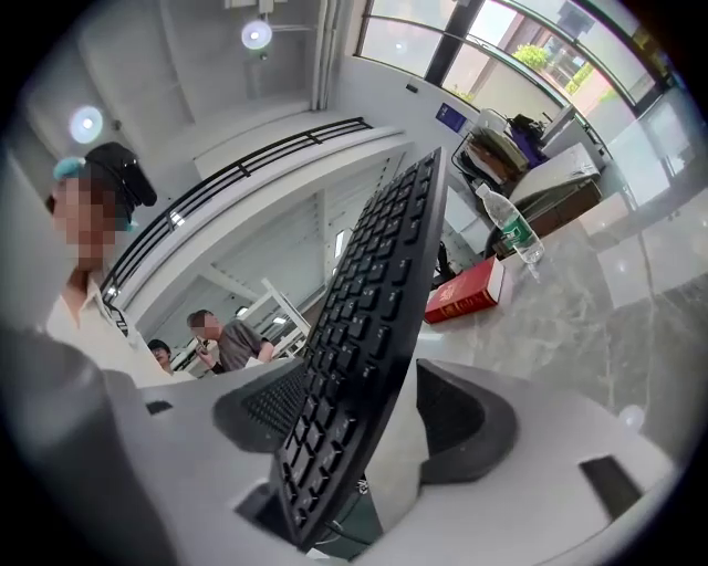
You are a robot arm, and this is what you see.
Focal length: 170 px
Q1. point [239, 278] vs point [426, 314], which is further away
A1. Point [239, 278]

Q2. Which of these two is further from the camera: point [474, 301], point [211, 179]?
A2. Point [211, 179]

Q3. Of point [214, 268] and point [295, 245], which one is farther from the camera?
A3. Point [295, 245]

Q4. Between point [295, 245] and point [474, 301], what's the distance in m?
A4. 3.4 m

